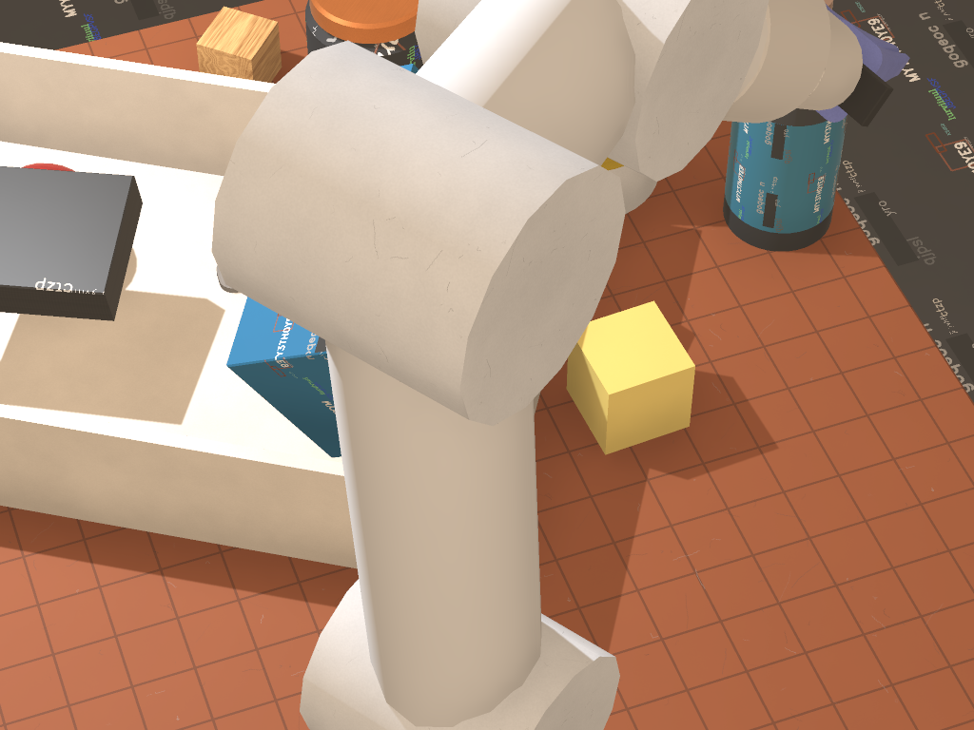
From the cube at column 631, row 378, how far is the surface at column 241, row 533? Answer in m. Round it. 0.2 meters
From the block at column 241, row 47, how far is the surface at column 708, row 166? Answer in m. Round it. 0.3 meters
From the surface at column 316, row 27, how far is the surface at column 113, row 66? Answer in m. Round it. 0.1 meters
From the surface at column 281, row 295, how far is the surface at column 175, row 501? Answer in m. Round it. 0.5 meters
From this vantage point, how far off is the cube at column 631, row 378? Answer in m. Round it. 1.3 meters
the depth at the block at column 241, row 47? Answer in m. Round it. 1.5 meters
Estimate depth: the surface at column 175, row 501. Answer in m. Round it. 1.3 meters
